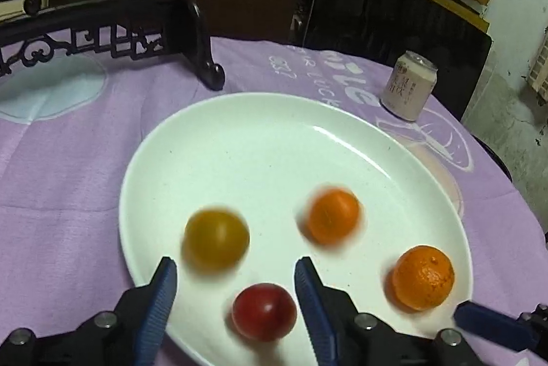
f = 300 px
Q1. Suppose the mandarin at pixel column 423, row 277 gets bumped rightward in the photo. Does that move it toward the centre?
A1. No

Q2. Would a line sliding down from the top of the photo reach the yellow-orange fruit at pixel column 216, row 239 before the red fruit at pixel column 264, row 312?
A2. Yes

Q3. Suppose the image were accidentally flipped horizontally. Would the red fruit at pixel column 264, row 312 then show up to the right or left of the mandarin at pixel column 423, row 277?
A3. Right

